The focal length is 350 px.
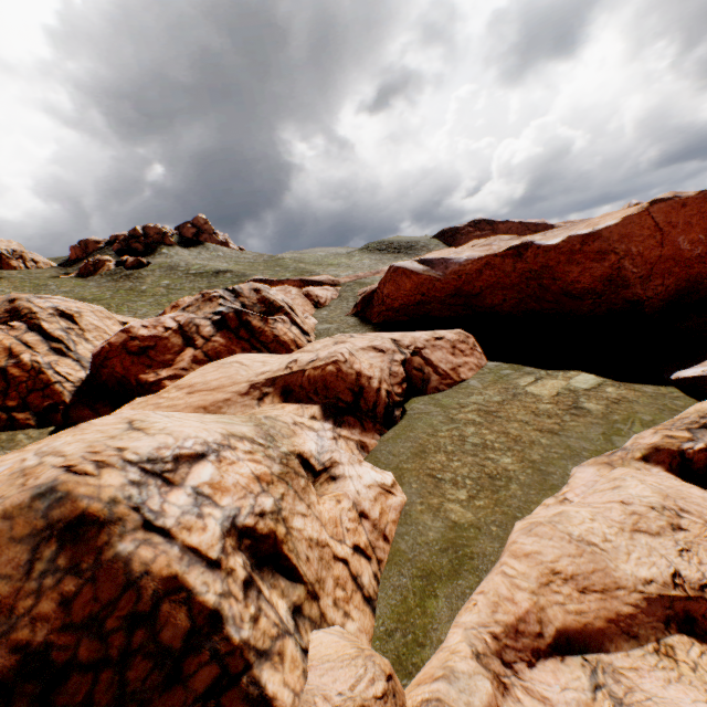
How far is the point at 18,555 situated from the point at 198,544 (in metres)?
2.61

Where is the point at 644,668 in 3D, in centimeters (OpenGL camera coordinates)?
(570, -618, -693)

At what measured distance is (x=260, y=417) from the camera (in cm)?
1347

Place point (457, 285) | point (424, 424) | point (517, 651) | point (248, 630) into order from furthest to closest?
1. point (457, 285)
2. point (424, 424)
3. point (517, 651)
4. point (248, 630)

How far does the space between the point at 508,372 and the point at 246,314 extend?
1884 cm

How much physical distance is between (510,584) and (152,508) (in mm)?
8049

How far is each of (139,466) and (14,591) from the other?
2379 mm

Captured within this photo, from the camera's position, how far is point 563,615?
7.64m

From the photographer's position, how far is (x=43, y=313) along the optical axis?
2520 cm

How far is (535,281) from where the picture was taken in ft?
96.7

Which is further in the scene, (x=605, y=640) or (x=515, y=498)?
(x=515, y=498)

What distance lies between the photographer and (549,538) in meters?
9.03

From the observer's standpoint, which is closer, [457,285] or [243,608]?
[243,608]

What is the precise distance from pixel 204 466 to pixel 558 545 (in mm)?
8840

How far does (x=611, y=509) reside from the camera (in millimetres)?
9883

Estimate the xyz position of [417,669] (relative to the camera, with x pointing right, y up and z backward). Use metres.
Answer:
(1.54, -7.68, -8.58)

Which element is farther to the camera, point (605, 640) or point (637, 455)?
point (637, 455)

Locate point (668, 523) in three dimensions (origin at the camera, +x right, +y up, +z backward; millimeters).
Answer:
(8204, -4411, -9195)

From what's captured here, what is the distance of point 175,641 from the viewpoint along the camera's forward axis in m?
5.54

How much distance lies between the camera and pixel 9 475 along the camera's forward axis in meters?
6.89

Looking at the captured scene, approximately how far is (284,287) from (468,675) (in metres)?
39.1

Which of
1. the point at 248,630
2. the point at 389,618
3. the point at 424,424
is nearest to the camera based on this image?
the point at 248,630

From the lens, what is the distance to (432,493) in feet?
44.5
